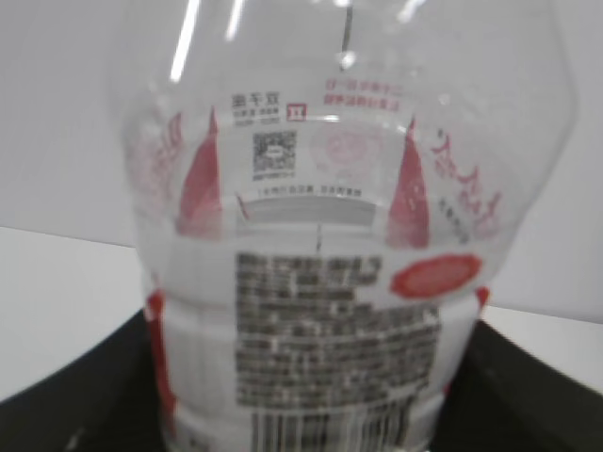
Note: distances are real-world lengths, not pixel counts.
The direct distance between point (96, 389) and point (11, 20) works out to 16.8 inches.
Point (78, 203) appears at a camera distance of 18.5 inches.
In the real scene, point (187, 423) and point (497, 395) are separated by 1.9 inches, point to point.
From the lens, point (497, 395) is about 2.8 inches away.
The distance between the lens and point (11, 20) is 15.4 inches.
Measured from the camera, point (96, 389) is 2.8 inches away.
The depth of point (136, 344) is 3.3 inches.
